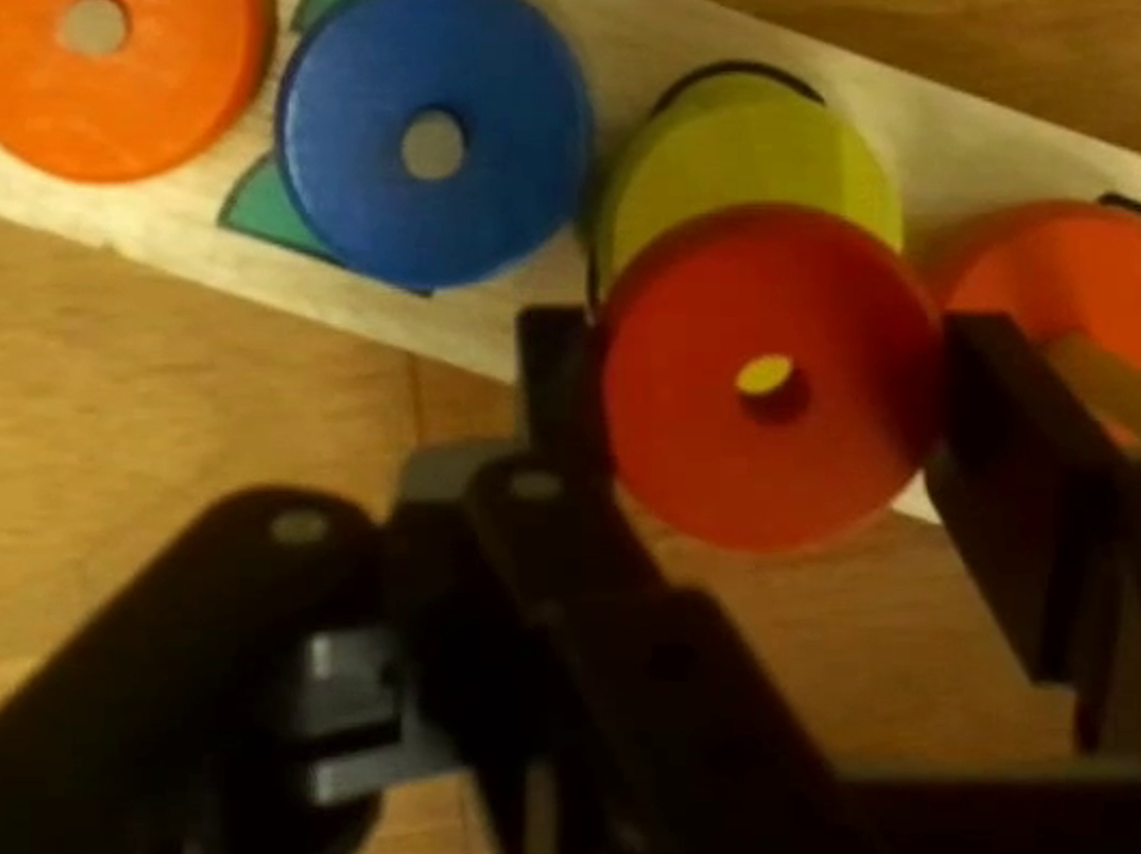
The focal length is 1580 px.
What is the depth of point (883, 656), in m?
0.220
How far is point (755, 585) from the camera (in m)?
0.218
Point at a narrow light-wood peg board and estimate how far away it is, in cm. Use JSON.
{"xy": [956, 167], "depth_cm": 19.9}
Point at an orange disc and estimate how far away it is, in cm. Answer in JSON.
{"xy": [1077, 283], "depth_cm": 19.0}
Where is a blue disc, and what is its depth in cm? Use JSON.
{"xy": [434, 132], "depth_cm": 18.3}
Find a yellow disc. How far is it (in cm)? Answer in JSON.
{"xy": [747, 167], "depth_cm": 18.2}
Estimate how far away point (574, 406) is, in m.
0.142
